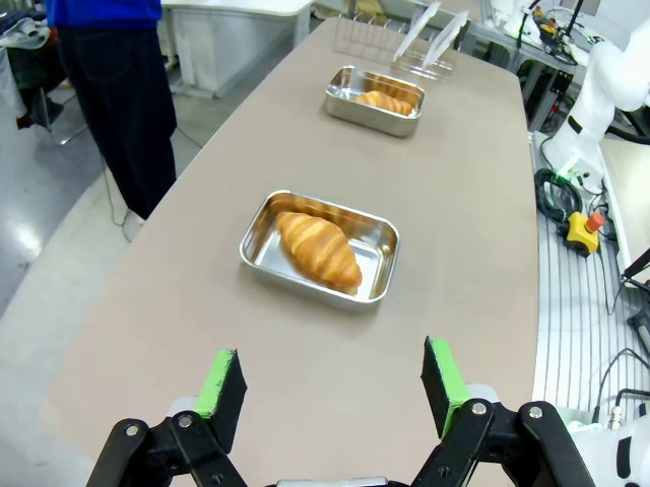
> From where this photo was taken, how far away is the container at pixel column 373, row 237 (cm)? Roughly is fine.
51 cm
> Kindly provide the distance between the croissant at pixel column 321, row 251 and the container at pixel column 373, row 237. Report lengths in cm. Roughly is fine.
9 cm
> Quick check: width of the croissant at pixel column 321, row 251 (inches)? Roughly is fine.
3 in
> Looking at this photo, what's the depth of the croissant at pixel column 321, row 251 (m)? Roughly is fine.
0.46 m
